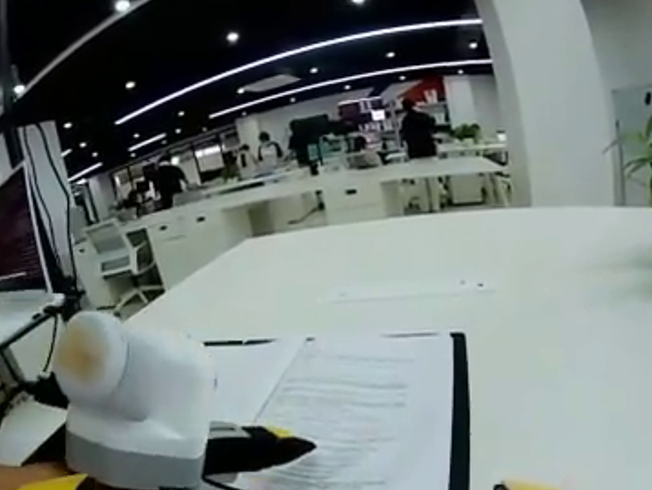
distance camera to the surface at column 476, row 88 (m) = 6.1
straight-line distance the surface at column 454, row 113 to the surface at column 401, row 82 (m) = 1.0
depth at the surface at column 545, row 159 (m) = 2.4
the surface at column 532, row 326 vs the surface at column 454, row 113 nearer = surface at column 532, row 326
